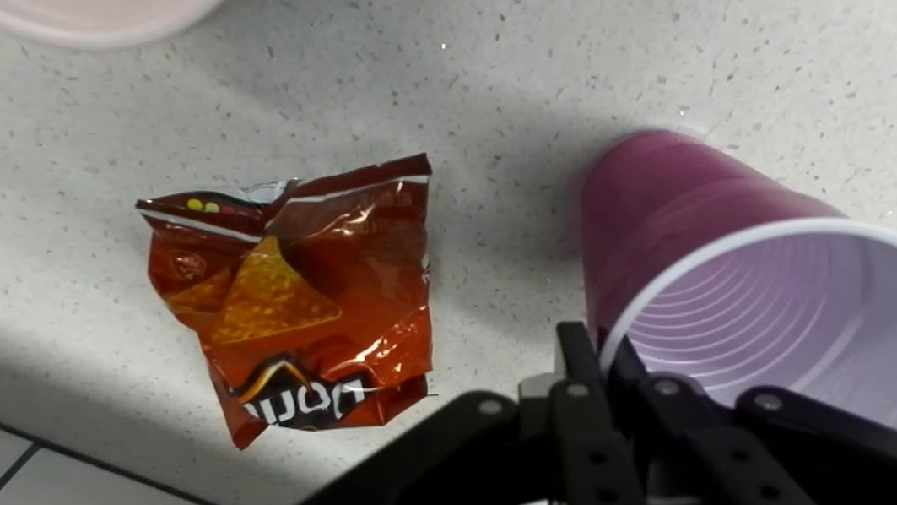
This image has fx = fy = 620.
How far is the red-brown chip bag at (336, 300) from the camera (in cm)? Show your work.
Real span ≈ 9.2 cm
Endpoints: (186, 325), (427, 286)
Span in the image = √((427 - 186)² + (325 - 286)²) = 244 px
Distance = focal length · real span / span in the image = 620 · 9.2 / 244 = 23.4 cm
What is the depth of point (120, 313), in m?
0.32
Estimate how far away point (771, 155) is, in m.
0.23
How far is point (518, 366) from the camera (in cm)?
30.3
